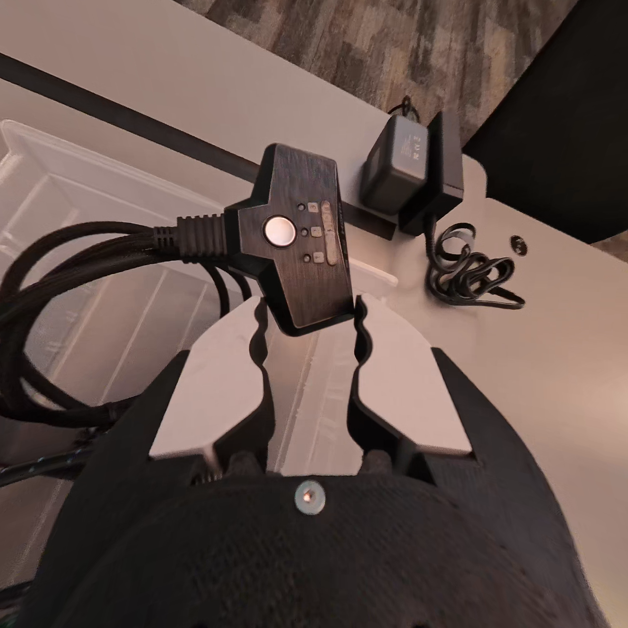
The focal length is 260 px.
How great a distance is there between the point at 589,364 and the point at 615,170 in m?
0.375

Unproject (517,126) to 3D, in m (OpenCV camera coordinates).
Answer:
(0.327, -0.303, 0.424)

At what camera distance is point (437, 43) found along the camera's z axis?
1633 mm

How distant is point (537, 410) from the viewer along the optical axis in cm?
32.8

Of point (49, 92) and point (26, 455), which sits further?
point (49, 92)

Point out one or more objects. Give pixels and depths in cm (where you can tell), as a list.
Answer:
- black HDMI switch (302, 244): 12.7 cm
- clear plastic tray (102, 190)
- black power adapter (397, 180): 25.0 cm
- coiled black cord (476, 271)

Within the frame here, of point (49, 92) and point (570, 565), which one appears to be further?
point (49, 92)

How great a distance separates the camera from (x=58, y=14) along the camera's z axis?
249 millimetres

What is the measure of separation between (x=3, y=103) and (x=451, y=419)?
38.6 centimetres

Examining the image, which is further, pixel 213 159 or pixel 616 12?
pixel 616 12

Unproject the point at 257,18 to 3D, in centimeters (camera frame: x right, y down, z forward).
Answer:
(-27.6, -143.3, 127.9)

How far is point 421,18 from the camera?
5.424ft

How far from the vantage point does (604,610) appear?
0.296 m

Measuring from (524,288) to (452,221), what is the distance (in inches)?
6.17

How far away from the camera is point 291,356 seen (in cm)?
23.8

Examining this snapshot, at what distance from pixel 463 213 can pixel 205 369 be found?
0.373 meters

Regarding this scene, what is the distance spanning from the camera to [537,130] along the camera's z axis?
0.428 meters

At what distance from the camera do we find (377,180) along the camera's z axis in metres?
0.261
